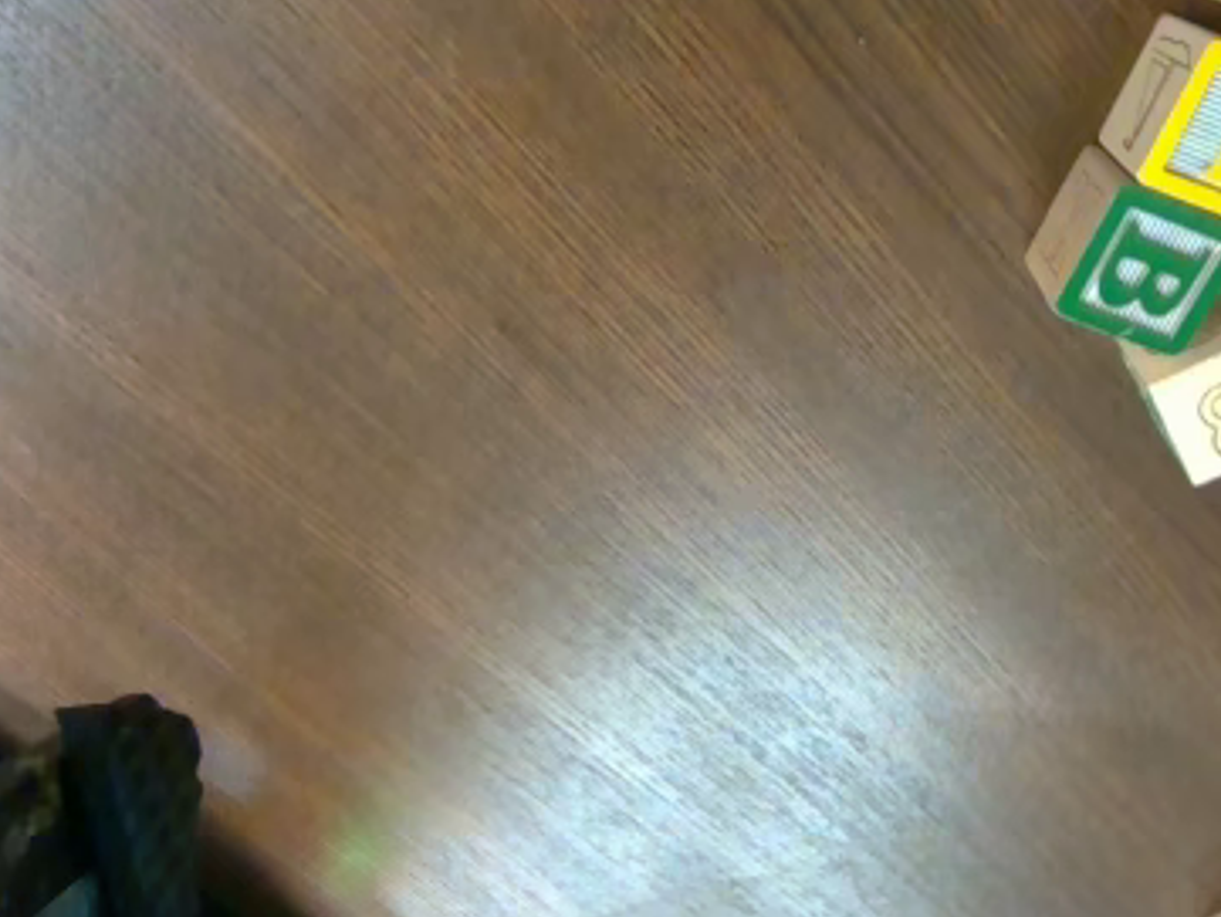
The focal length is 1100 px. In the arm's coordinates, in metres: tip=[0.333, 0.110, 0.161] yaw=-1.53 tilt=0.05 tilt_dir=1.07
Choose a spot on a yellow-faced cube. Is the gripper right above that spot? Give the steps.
Yellow-faced cube: pixel (1219, 123)
Going straight down, the gripper lands at: (767, 200)
Gap right in the picture: about 0.086 m
Gap up in the picture: about 0.026 m
Picture right, in the arm's axes = (cos(yaw), sin(yaw)) = (cos(-1.53), sin(-1.53)) = (0.041, -0.999)
Picture up, in the arm's axes = (-sin(yaw), cos(yaw)) = (0.999, 0.041)
Move = gap right * picture right + gap up * picture up = 0.086 * (0.041, -0.999) + 0.026 * (0.999, 0.041) = (0.029, -0.085) m
Goal = tip + move = (0.333, 0.110) + (0.029, -0.085) = (0.362, 0.025) m
Length of the move = sqrt(0.029^2 + (-0.085)^2) = 0.090 m
Lined up (within 0.02 m)? 0.090 >= 0.02, so no
